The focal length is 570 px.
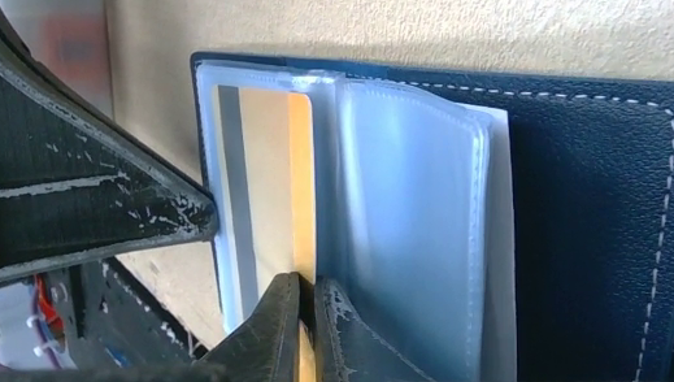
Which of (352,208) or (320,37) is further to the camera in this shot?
(320,37)

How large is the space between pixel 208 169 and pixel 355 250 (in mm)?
68

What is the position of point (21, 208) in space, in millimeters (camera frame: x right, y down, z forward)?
(-92, 5, 160)

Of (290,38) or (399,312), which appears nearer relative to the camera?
(399,312)

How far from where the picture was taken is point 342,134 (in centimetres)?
12.6

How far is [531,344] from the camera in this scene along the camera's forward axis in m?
0.115

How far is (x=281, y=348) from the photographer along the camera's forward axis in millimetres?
91

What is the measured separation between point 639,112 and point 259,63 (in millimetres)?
106

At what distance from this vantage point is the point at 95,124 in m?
0.163

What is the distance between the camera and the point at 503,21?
0.361 feet

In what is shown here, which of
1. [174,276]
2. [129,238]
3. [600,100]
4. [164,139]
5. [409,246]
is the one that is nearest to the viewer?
[600,100]

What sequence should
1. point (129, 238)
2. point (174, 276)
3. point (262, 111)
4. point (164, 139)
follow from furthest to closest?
point (174, 276), point (164, 139), point (129, 238), point (262, 111)

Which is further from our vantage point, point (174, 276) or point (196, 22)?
point (174, 276)

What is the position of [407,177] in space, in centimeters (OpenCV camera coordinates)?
(1.4, -0.3, 11.3)

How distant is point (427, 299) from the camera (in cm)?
11.4

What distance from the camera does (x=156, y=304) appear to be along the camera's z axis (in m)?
0.284

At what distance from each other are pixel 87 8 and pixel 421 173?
191 mm

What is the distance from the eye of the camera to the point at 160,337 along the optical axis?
28.4 centimetres

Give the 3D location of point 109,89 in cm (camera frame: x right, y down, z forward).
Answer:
(-10.5, -4.7, 25.7)

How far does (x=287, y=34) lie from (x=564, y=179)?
0.088 meters

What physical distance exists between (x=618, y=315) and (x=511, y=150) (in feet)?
0.114

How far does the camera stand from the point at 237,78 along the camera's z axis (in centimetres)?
15.4

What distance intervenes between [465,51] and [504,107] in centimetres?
1.7
